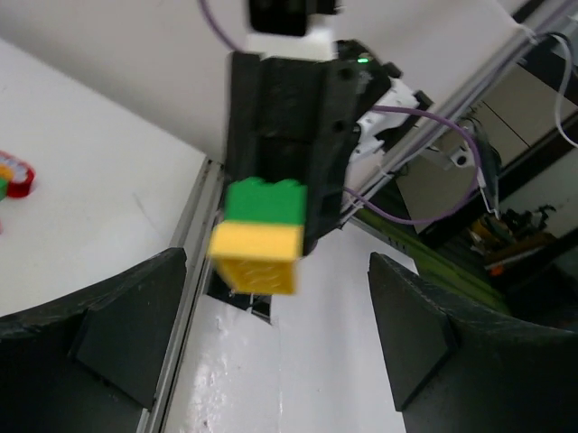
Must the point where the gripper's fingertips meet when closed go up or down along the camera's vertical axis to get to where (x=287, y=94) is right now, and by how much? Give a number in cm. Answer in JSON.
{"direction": "up", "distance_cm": 9.6}

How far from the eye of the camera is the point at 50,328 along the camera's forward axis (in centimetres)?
6.8

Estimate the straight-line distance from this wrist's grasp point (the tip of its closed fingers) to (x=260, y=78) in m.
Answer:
0.120

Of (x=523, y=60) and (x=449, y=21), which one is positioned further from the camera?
(x=523, y=60)

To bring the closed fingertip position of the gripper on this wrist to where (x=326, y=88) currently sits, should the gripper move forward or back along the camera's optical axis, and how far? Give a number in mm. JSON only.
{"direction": "forward", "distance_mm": 59}

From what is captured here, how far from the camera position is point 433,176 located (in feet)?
11.724

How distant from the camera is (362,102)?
0.301 m

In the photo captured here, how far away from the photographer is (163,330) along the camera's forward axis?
12.4 cm

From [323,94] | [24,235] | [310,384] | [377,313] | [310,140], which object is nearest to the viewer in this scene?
[377,313]

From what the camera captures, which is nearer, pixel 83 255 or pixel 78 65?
pixel 83 255

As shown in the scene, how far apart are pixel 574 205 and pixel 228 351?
14.250 ft

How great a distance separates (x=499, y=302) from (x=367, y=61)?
4256 millimetres

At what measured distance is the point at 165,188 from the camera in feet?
2.078

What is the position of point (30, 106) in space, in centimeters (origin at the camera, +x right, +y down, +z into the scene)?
(-42.0, -18.3, 56.8)

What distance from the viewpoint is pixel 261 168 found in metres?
0.235

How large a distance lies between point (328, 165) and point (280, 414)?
0.418 meters

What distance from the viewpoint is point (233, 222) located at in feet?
0.486

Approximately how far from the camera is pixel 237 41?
664mm

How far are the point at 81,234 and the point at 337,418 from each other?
45.7 cm

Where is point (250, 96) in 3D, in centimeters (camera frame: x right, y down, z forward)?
(-2.3, -7.2, 20.9)

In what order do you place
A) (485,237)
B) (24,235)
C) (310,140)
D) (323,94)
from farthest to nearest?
(485,237)
(24,235)
(310,140)
(323,94)

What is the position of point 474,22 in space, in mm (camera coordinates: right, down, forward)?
(331, -354, 626)

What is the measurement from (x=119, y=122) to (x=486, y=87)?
71.1 cm

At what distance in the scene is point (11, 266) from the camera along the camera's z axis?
15.82 inches

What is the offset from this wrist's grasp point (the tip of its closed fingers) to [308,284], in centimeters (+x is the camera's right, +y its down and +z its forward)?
(4.4, 11.0, 54.7)

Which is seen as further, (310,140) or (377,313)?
(310,140)

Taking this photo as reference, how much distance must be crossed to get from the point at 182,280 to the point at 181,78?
0.670 m
